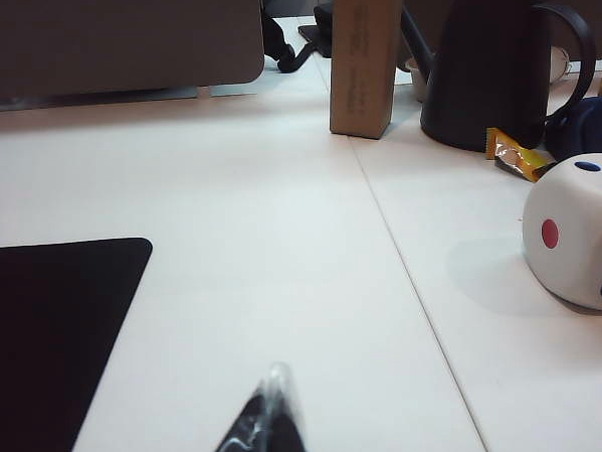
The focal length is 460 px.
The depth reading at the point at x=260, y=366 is 279 millimetres.
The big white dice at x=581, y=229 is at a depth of 277 millimetres.
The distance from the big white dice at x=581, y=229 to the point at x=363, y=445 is 182 millimetres.
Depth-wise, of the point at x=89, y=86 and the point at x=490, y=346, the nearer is the point at x=490, y=346.
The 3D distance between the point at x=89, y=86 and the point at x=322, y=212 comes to 484 millimetres.
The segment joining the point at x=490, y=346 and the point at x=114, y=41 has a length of 648 millimetres.
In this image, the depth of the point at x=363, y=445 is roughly 234 millimetres.
